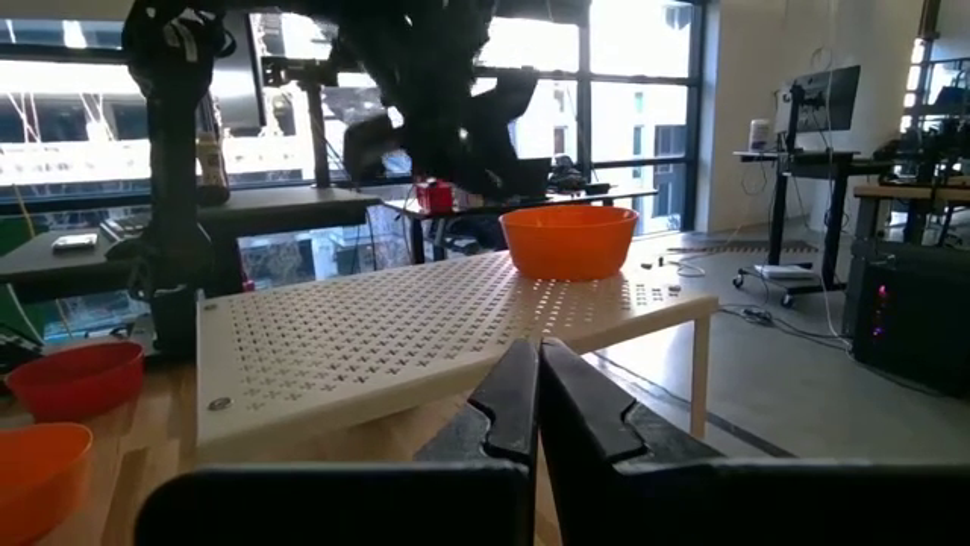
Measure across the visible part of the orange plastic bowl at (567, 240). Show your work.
True span ≈ 9.6 cm
Edges: (508, 242), (629, 242)
Span in the image = 629 − 508 = 121 px
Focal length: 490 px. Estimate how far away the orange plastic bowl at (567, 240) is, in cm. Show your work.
Distance = focal length × true span / span in the image = 490 × 9.6 / 121 = 38.9 cm
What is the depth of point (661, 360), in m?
2.44
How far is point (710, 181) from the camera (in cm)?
479.9
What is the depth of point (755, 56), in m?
4.56
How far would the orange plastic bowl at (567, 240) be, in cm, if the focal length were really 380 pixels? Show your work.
Distance = focal length × true span / span in the image = 380 × 9.6 / 121 = 30.1 cm
